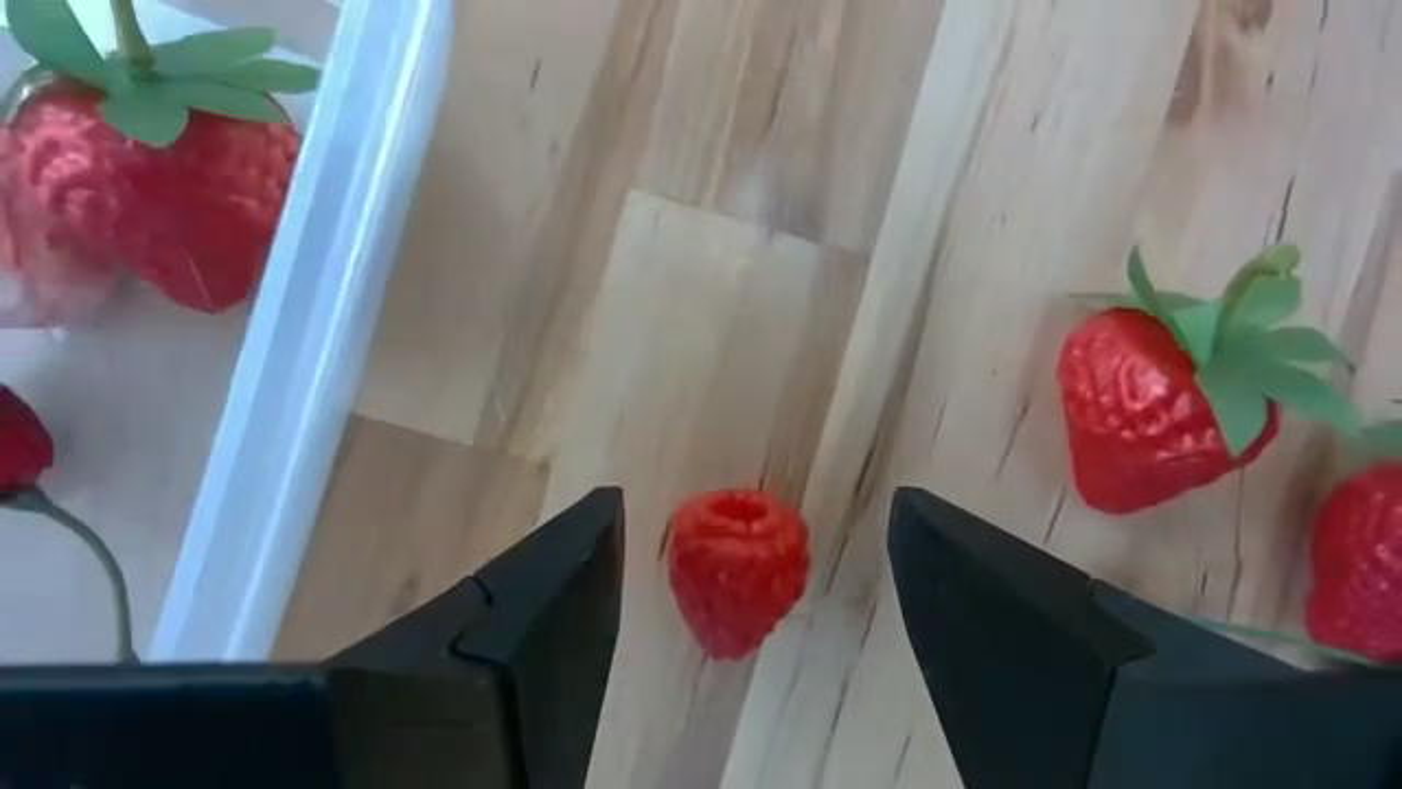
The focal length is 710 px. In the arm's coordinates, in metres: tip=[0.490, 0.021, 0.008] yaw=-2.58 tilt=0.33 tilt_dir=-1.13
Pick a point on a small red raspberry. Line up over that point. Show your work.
Small red raspberry: pixel (734, 573)
Where the gripper would land: (769, 520)
Error right in the picture ≈ -0.006 m
Error up in the picture ≈ -0.008 m
Picture right, in the arm's axes = (cos(yaw), sin(yaw)) = (cos(-2.58), sin(-2.58)) = (-0.846, -0.533)
Picture up, in the arm's axes = (-sin(yaw), cos(yaw)) = (0.533, -0.846)
Move = error right * picture right + error up * picture up = -0.006 * (-0.846, -0.533) + (-0.008) * (0.533, -0.846) = (0.001, 0.010) m
New position = tip + move = (0.490, 0.021) + (0.001, 0.010) = (0.491, 0.031) m
Length of the move = sqrt(0.001^2 + 0.010^2) = 0.010 m
Lined up already (within 0.02 m)? 0.010 < 0.02, so yes
